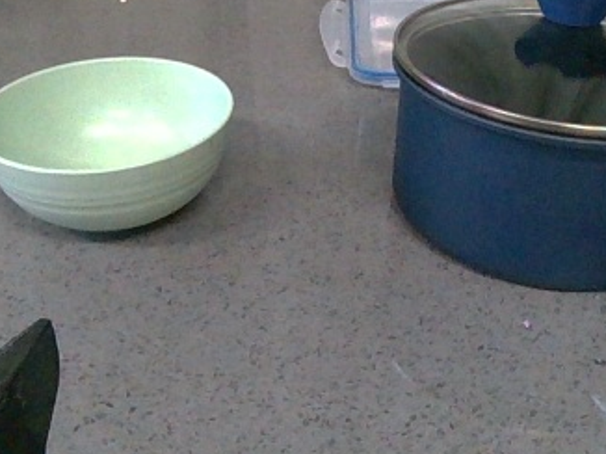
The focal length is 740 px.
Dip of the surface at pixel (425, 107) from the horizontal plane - 78 degrees
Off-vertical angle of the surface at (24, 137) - 24 degrees
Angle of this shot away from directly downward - 55 degrees
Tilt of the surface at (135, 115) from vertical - 32 degrees
